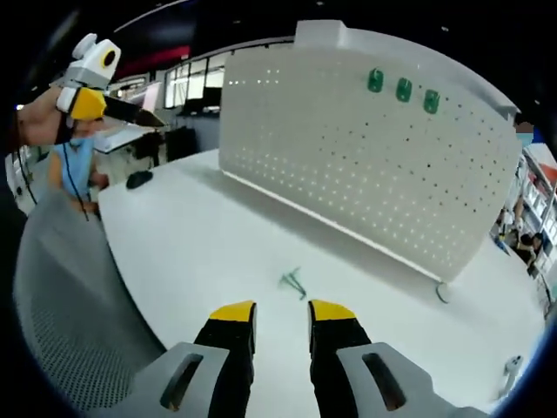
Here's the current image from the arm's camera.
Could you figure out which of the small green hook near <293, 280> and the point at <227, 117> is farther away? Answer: the point at <227, 117>
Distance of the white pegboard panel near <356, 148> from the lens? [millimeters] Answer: 302 mm
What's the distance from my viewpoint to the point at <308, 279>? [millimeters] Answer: 275 mm
